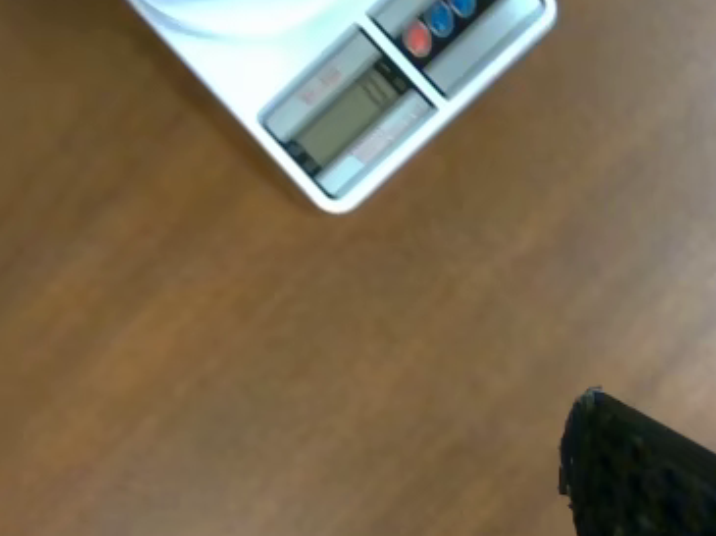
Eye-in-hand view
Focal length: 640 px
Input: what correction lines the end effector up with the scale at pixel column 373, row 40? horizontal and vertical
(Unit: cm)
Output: Right 4.8cm, up 0.3cm
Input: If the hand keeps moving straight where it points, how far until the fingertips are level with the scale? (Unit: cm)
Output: 24.1cm
